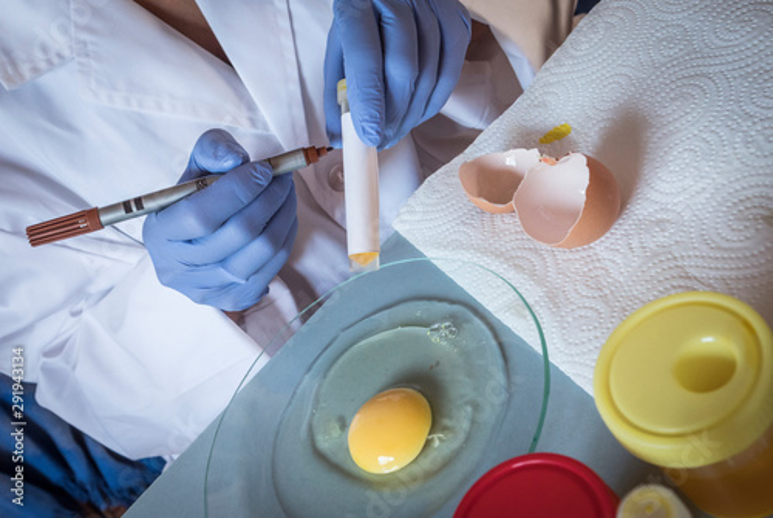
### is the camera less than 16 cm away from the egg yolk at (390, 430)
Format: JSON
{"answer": false}

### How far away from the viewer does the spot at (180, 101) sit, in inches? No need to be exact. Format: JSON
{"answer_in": 20}

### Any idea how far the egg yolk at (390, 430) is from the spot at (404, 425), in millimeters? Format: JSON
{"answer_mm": 6}

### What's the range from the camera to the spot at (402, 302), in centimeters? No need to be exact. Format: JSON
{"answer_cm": 41}

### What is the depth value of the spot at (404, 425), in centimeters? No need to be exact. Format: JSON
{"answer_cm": 36}

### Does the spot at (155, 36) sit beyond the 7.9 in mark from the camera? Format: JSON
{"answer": true}

